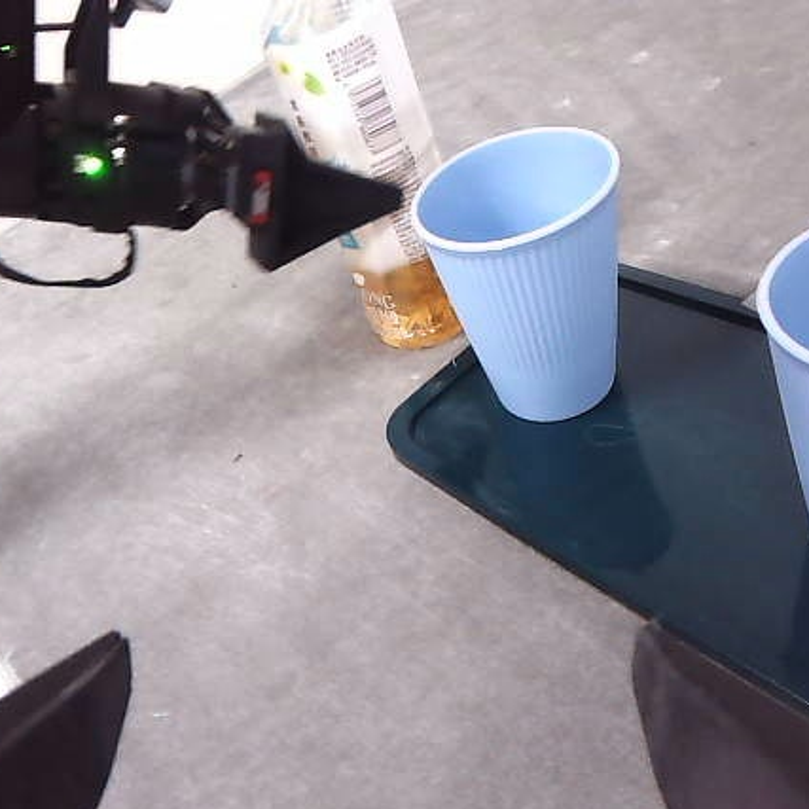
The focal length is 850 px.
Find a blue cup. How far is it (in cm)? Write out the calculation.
Pixel: (514, 218)
Edges: (513, 413), (516, 133)
Apparent size = √((516 - 513)² + (413 - 133)²) = 280 px
True size ≈ 12.2 cm
Depth = focal length × true size / apparent size = 850 × 12.2 / 280 = 37.0 cm
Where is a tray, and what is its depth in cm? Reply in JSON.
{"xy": [662, 493], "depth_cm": 34.6}
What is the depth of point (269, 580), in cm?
38.7
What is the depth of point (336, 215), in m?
0.389
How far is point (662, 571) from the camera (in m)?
0.322
